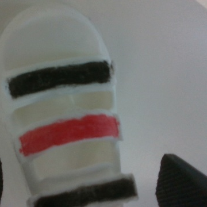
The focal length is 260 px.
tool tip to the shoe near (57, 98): 0.04 m
